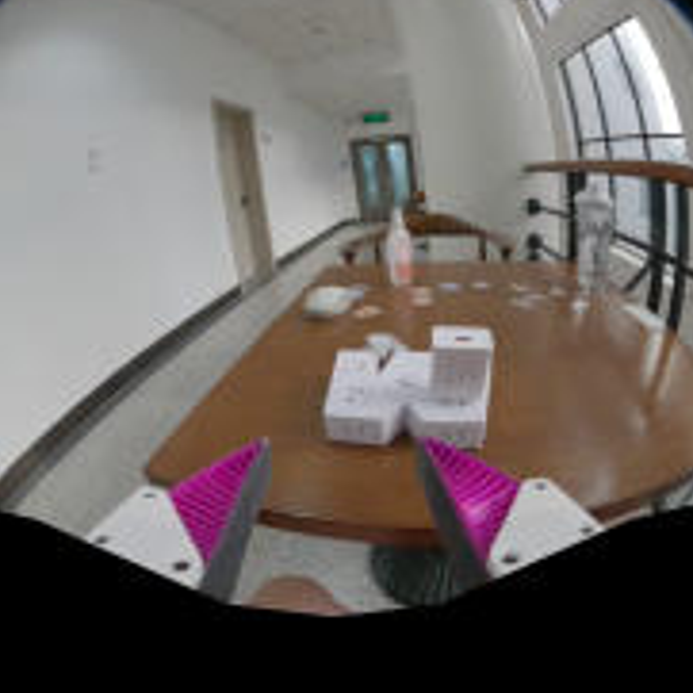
(1) Looking at this photo, is the surface at (369, 426) or the surface at (74, 170) farther from where the picture was taken?
Solution: the surface at (74, 170)
(2) Give the pixel coordinates of a white power strip.
Solution: (369, 407)
(3) At what distance from the camera does the surface at (560, 518) appear? Answer in cm. A rough figure will do. Don't use digits.
Solution: seven centimetres
(4) how far is it the surface at (166, 338) to the pink bottle near (396, 246)
Answer in cm. A rough figure will do. Don't use digits.
Solution: two hundred eleven centimetres
(5) Do you have the white charger block in sight? Return a boolean.
Solution: true
(6) Give the pixel coordinates of the wooden table.
Solution: (557, 423)
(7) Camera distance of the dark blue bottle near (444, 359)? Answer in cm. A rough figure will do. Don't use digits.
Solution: not in this picture
